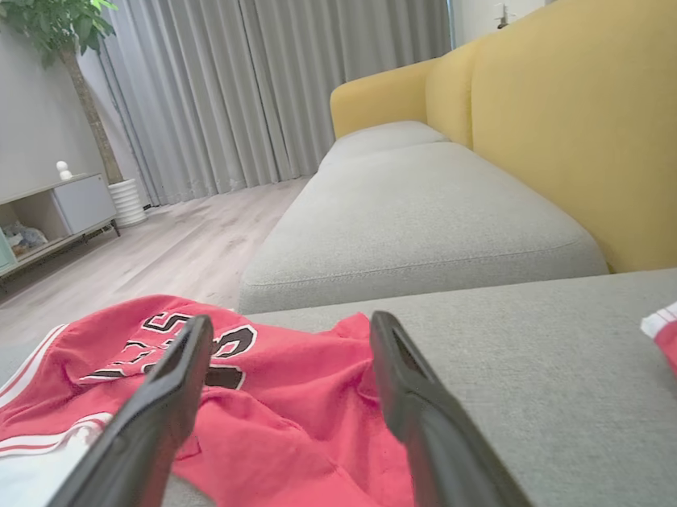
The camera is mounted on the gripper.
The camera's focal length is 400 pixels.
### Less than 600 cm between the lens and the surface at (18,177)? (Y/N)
Y

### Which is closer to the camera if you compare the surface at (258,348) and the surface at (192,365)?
The surface at (192,365)

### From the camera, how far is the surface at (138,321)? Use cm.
Around 37.1 cm

